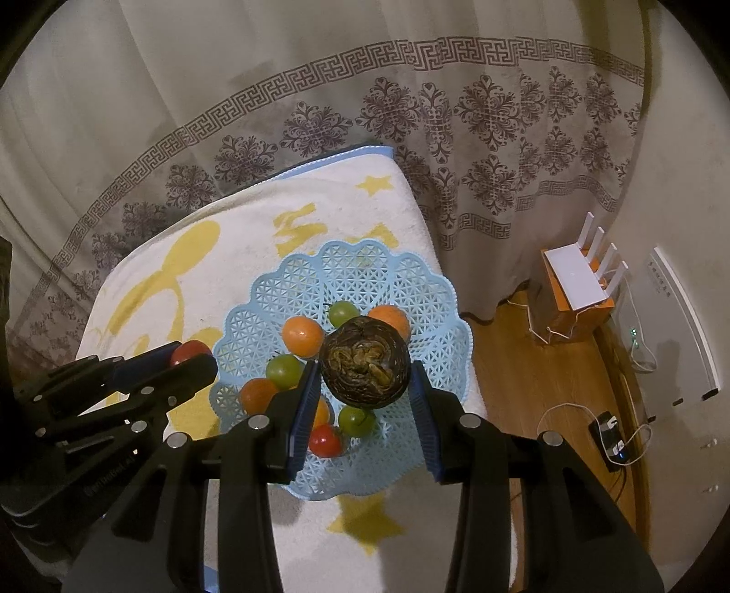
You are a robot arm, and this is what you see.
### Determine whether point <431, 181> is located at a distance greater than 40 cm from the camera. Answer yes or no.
yes

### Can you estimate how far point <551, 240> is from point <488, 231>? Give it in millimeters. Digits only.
355

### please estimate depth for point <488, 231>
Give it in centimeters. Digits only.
59.1

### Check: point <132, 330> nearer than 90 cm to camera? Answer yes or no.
yes

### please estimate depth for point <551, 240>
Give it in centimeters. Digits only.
74.2

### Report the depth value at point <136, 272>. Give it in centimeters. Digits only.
46.8

